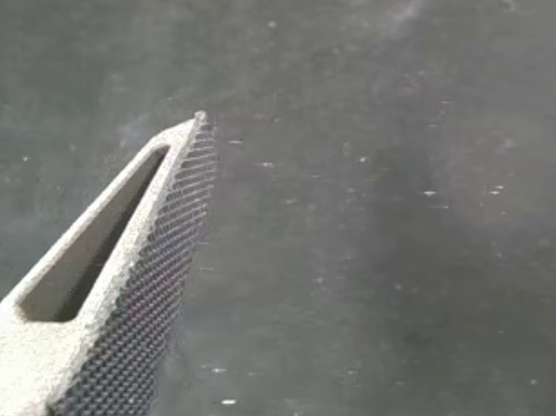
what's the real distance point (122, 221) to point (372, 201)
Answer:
Best guess: 112 millimetres.
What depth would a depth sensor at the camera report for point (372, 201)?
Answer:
The depth is 204 millimetres.
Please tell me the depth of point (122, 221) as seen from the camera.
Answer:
109 millimetres from the camera.
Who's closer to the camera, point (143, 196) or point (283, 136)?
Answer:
Point (143, 196), it seems.
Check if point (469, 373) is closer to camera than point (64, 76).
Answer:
Yes.
